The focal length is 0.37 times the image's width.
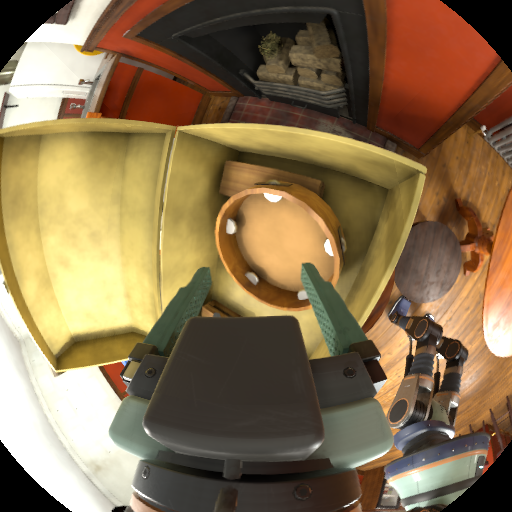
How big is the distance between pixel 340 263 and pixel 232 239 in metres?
0.17

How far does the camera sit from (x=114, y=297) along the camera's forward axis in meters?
0.28

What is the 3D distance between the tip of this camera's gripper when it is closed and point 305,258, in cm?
11.3

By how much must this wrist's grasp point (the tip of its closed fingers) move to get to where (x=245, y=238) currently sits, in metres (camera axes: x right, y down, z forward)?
(-0.016, -0.043, 0.132)

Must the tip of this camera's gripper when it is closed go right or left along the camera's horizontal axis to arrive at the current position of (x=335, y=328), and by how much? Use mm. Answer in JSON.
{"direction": "right", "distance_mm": 39}

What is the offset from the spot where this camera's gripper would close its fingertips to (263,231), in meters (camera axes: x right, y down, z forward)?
(0.011, -0.051, 0.105)

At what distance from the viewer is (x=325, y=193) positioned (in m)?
0.25

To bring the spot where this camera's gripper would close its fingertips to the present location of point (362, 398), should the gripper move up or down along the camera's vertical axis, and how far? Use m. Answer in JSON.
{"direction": "down", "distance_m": 0.026}

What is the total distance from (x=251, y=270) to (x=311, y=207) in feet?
0.58

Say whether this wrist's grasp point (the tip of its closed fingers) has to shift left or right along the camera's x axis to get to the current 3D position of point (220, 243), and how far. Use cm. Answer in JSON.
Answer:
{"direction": "left", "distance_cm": 5.3}

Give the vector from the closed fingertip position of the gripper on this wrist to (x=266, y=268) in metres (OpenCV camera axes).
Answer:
(0.017, 0.005, 0.140)

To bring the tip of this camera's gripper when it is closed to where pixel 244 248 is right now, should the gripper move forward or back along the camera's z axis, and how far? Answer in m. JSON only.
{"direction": "forward", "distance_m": 0.144}

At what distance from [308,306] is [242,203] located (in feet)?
0.56

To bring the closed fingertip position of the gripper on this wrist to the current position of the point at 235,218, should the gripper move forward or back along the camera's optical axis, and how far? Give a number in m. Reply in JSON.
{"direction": "forward", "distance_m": 0.121}

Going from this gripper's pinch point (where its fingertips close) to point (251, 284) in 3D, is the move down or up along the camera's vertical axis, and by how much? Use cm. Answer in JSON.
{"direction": "down", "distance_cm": 3.1}

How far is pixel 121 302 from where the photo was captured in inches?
11.58

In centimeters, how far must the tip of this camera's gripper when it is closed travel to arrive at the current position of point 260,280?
15.5

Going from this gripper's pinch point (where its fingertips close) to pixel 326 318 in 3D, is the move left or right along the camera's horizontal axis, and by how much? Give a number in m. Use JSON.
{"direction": "right", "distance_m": 0.039}

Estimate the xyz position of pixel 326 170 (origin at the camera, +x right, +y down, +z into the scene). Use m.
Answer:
(0.099, -0.121, 0.237)

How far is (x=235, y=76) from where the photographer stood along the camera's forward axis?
0.74 metres
